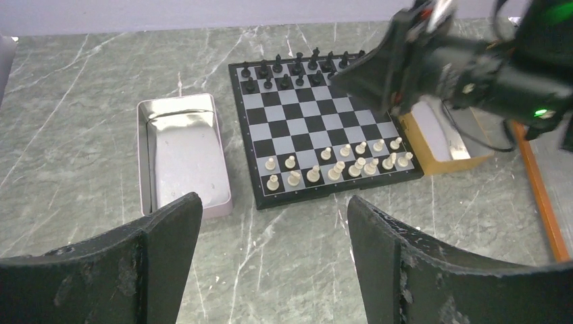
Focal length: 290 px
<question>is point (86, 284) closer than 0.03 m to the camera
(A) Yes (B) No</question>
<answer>(B) No</answer>
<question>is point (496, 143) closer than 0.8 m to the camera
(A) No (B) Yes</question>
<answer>(B) Yes</answer>
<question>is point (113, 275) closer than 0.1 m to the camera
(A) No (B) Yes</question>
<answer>(B) Yes</answer>
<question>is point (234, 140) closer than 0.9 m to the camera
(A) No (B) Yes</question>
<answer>(B) Yes</answer>
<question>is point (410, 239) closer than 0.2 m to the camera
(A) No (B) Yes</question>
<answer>(B) Yes</answer>
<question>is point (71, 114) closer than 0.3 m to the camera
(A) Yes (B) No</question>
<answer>(B) No</answer>
